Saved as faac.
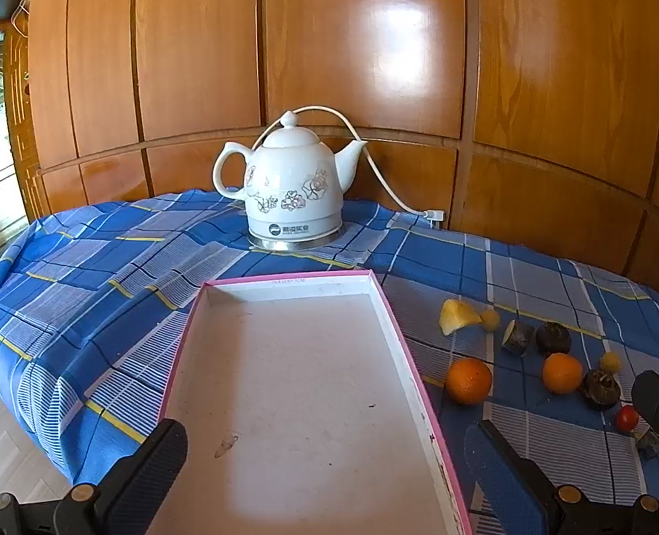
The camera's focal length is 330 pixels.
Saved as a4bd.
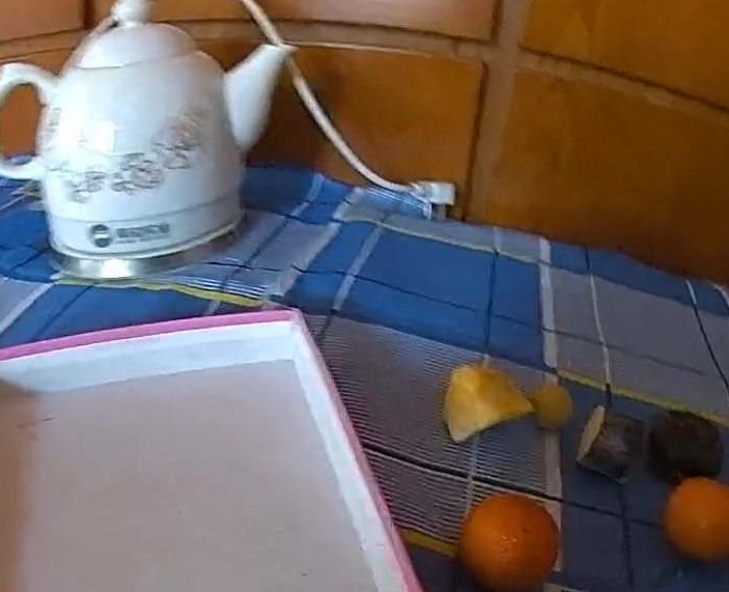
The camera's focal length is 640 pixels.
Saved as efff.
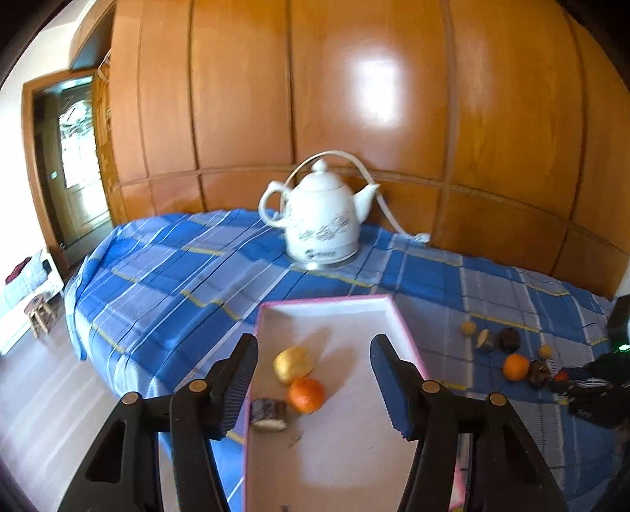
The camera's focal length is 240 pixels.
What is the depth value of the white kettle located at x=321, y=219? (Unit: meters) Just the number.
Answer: 0.414
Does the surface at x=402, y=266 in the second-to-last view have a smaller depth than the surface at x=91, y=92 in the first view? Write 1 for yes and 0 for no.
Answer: 1
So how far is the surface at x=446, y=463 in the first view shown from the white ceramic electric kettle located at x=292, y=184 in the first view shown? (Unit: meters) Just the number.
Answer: 0.377
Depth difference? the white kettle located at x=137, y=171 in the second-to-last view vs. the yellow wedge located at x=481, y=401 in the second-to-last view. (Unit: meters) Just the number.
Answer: 0.102
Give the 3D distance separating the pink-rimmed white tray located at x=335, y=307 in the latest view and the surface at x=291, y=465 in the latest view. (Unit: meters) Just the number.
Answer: 0.222
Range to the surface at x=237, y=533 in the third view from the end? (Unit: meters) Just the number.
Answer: 0.146
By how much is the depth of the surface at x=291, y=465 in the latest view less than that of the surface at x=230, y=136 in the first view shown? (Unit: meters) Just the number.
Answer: 0.488
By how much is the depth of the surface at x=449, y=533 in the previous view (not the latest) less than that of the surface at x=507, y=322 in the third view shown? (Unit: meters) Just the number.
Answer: 0.069
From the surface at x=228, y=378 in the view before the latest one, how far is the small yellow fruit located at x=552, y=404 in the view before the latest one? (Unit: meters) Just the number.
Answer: 0.166
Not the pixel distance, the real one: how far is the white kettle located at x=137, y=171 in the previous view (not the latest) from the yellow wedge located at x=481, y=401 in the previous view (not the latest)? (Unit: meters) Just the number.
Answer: 0.262
